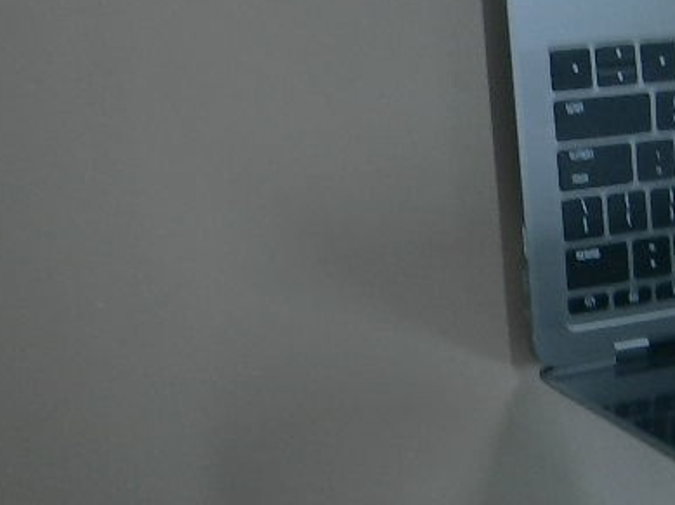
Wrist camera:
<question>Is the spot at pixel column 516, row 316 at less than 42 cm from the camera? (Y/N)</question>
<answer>Y.</answer>
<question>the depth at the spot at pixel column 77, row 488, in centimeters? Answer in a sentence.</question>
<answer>The spot at pixel column 77, row 488 sits 26.3 cm from the camera.</answer>
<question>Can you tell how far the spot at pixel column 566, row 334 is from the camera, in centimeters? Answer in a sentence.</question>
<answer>The camera sees the spot at pixel column 566, row 334 at a depth of 31.2 cm.</answer>
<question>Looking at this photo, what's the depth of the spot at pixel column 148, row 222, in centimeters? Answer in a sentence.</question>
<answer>Seen from the camera, the spot at pixel column 148, row 222 lies at a depth of 26.3 cm.</answer>
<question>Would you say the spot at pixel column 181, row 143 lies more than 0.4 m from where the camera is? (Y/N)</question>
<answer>N.</answer>
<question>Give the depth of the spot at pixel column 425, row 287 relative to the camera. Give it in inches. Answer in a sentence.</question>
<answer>The spot at pixel column 425, row 287 sits 11.8 in from the camera.</answer>
